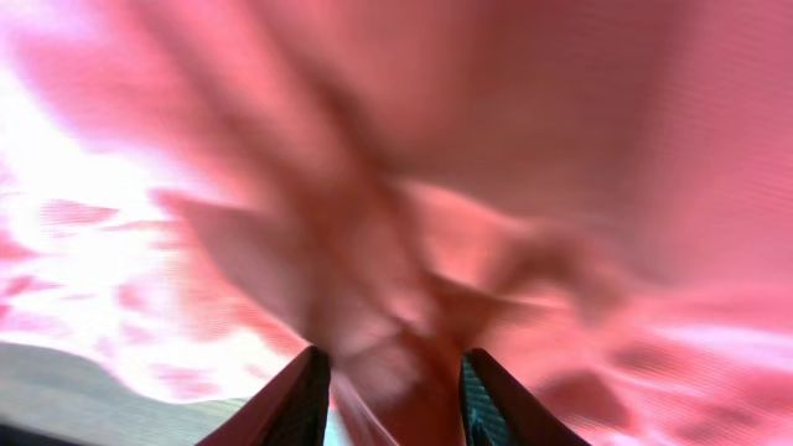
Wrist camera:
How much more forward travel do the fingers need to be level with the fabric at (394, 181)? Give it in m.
0.015 metres
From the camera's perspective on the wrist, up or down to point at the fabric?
up
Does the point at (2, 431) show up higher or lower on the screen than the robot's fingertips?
lower
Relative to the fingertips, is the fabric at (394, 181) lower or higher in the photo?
higher
